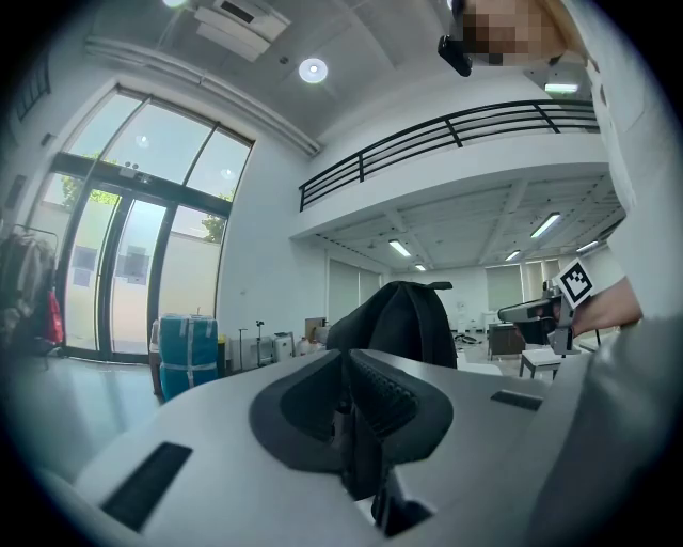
Operator: Tell me: the spot at pixel 348,124 or the spot at pixel 464,245, which is nearer the camera?
Robot: the spot at pixel 348,124
Operator: Tell me: the spot at pixel 368,175 or the spot at pixel 310,337, which is nearer the camera?
Robot: the spot at pixel 368,175
Operator: Tell me: the spot at pixel 257,190 or the spot at pixel 305,294, which is nearer the camera?
Robot: the spot at pixel 257,190
Operator: What is the depth value of the spot at pixel 465,185 (metres)?
Robot: 1.38 meters
Operator: Checking: how far is the spot at pixel 465,185 from the spot at pixel 368,175 (metres)?
Robot: 1.47 meters
